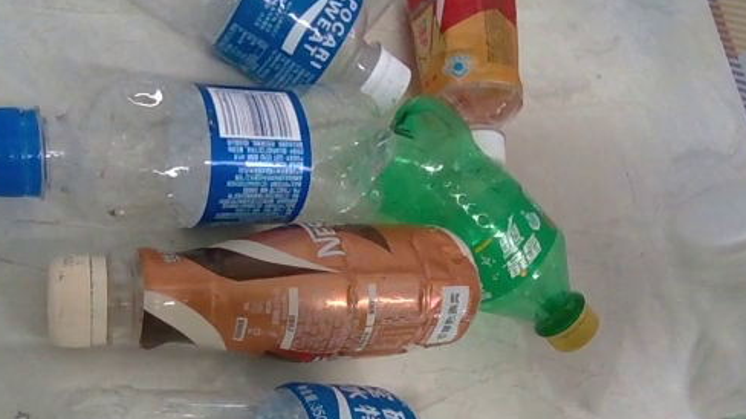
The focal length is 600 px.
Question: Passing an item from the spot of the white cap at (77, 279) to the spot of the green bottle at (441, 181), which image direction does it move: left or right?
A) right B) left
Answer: A) right

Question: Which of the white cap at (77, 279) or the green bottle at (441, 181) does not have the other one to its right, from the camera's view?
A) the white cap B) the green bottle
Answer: B) the green bottle

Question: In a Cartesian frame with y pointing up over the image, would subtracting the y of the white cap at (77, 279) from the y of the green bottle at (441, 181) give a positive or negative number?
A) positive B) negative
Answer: A) positive

